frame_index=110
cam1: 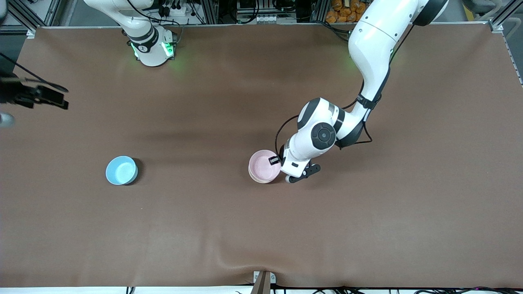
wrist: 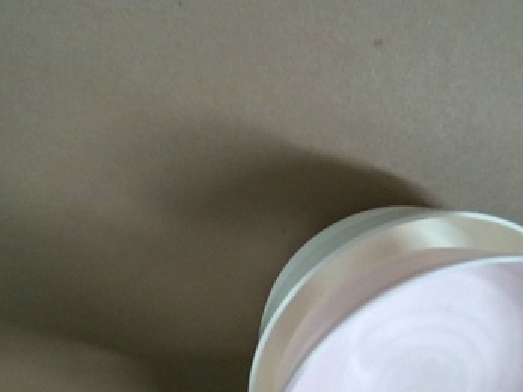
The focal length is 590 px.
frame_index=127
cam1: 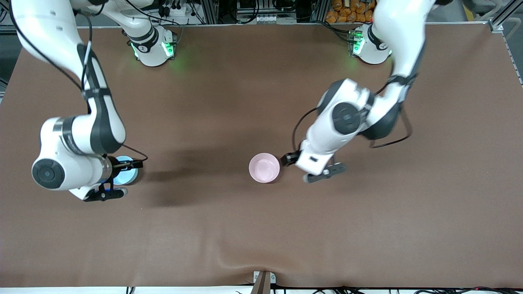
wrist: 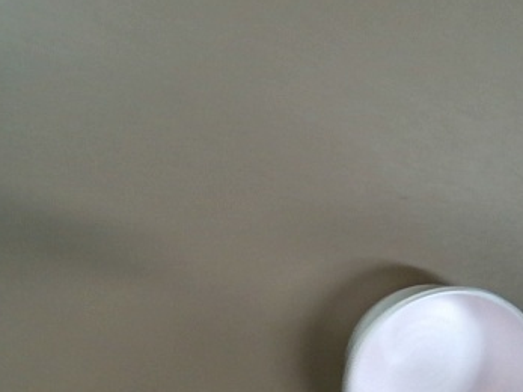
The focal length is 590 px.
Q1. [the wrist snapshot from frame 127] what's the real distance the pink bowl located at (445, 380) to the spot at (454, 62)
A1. 18.9 cm

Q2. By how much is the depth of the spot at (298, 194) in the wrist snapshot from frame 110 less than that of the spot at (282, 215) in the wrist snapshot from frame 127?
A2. 14.4 cm

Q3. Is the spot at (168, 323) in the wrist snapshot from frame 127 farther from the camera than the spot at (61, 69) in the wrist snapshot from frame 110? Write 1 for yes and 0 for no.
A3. 1

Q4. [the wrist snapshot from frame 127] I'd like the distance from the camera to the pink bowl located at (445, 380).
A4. 33.7 cm

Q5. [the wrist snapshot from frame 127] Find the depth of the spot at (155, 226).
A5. 34.5 cm

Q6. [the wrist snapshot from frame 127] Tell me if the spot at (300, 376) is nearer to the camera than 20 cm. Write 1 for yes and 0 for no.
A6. 0

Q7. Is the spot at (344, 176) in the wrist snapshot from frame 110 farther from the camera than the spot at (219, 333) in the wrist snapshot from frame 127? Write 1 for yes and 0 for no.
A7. 0

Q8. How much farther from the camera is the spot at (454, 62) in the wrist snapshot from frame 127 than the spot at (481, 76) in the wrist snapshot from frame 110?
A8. 14.0 cm

